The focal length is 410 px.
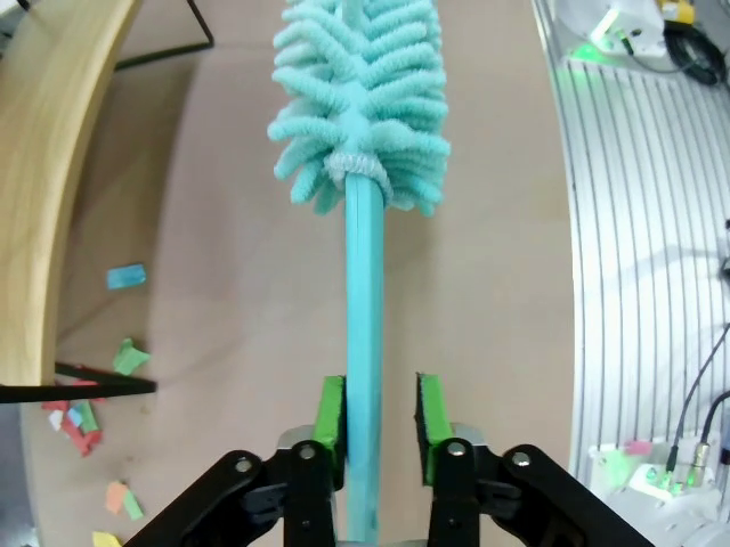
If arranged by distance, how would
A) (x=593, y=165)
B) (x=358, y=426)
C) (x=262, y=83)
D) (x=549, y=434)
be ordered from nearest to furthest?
(x=358, y=426)
(x=549, y=434)
(x=262, y=83)
(x=593, y=165)

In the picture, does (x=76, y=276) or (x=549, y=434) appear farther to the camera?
(x=76, y=276)

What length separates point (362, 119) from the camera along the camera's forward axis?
0.124 m

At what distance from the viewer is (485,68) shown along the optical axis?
0.402 m

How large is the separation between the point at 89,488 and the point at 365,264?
450 millimetres

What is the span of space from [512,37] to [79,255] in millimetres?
565

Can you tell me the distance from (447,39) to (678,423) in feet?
1.948

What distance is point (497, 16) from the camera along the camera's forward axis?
1.364 feet

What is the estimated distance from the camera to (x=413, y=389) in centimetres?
34.9

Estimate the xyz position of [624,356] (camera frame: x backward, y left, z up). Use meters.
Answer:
(-0.475, -0.338, -0.100)

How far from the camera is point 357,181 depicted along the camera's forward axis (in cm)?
12.5

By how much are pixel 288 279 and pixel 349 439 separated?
26.0 centimetres

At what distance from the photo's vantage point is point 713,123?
531mm

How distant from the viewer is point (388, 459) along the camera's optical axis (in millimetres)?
339

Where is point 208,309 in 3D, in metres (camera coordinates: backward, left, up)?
(-0.371, 0.154, -0.027)

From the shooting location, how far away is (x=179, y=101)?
41.6 centimetres

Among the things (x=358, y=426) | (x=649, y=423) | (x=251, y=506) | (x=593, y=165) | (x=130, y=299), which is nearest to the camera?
(x=251, y=506)

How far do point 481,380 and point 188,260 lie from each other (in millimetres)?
298

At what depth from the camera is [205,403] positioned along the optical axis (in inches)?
13.99

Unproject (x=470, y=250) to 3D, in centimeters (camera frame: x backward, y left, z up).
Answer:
(-36.8, -9.0, 2.8)

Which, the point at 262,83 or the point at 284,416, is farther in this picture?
the point at 262,83

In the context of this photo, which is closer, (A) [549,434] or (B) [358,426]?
(B) [358,426]

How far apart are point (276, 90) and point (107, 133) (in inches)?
8.92
